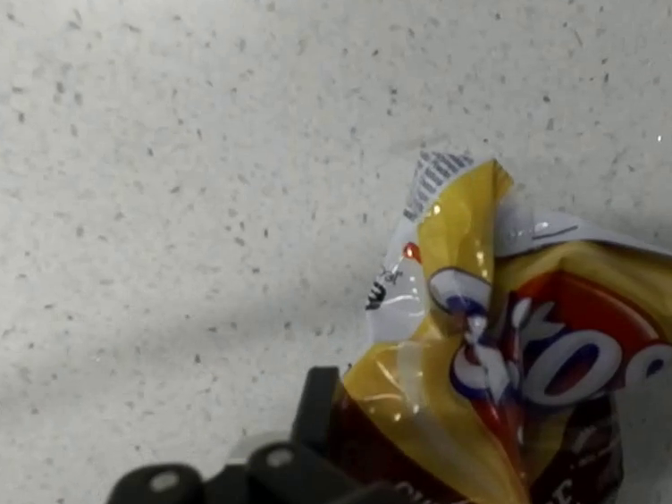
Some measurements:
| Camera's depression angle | 79 degrees |
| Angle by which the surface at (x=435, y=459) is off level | 18 degrees |
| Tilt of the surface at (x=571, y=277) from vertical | 77 degrees |
